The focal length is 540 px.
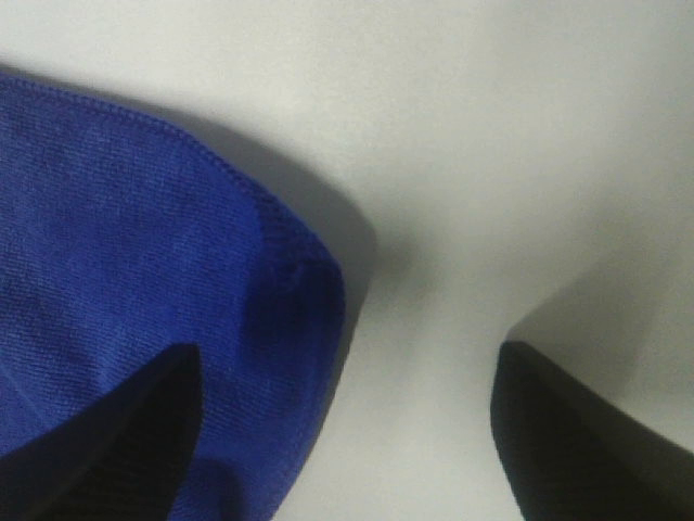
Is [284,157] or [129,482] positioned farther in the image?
[284,157]

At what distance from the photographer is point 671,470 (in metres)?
0.072

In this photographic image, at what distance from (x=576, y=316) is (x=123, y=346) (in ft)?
0.379

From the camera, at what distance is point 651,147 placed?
0.351ft

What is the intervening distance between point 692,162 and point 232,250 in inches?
3.97

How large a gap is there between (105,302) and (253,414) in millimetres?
51

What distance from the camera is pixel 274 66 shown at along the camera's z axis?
4.83 inches

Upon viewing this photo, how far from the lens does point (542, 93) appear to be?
110 mm

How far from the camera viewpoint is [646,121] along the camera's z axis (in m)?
0.106

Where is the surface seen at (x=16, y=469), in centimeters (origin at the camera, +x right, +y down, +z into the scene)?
(-4.2, 2.9, 7.0)

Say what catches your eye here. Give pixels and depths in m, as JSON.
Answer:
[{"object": "towel", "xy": [130, 217], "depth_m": 0.140}]

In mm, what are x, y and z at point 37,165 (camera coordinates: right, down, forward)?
(-81, -20, 143)

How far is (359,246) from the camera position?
129mm

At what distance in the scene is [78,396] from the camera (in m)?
0.153

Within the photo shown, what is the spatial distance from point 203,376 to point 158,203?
1.83 inches

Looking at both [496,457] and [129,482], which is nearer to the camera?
[129,482]

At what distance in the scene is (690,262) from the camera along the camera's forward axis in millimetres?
111
